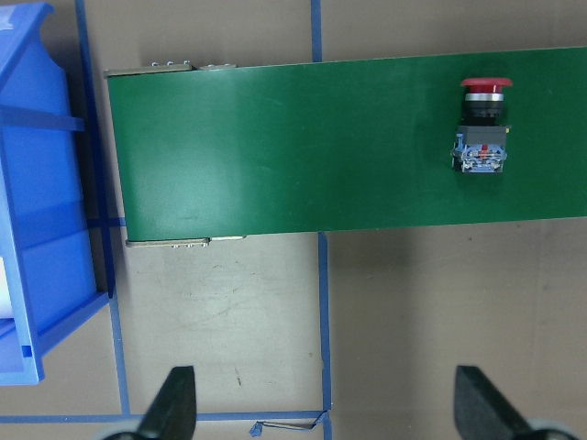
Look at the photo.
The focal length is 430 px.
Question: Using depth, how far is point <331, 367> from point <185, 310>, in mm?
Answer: 180

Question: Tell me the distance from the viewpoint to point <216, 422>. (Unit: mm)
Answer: 508

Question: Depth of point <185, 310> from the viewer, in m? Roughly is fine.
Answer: 0.48

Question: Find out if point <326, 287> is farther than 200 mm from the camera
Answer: Yes.

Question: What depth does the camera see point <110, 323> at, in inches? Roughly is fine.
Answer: 19

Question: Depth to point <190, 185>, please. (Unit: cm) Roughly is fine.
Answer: 39

